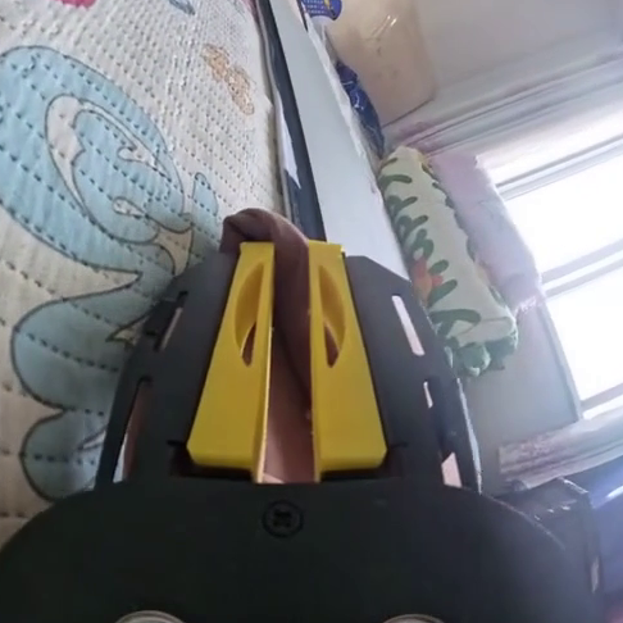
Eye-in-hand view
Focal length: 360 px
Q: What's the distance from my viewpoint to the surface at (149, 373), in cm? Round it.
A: 8 cm
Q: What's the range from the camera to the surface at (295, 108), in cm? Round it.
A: 38 cm
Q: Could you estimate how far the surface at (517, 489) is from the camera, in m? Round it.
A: 1.26 m
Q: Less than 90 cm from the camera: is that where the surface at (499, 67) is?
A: no
